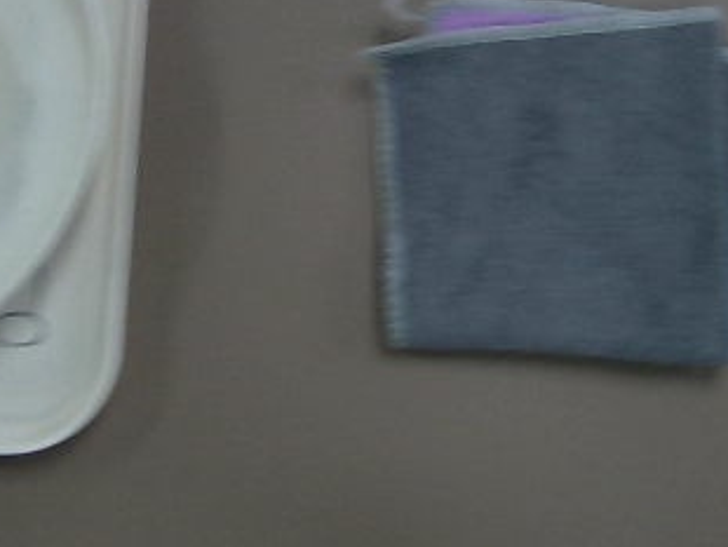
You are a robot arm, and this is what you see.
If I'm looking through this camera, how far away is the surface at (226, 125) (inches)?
15.4 in
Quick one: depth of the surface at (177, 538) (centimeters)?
38.5 cm
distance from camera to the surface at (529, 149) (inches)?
15.1 in
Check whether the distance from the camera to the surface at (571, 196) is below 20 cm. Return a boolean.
false
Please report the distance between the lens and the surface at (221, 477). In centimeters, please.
38.6 cm
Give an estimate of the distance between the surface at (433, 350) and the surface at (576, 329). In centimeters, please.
5.1 cm
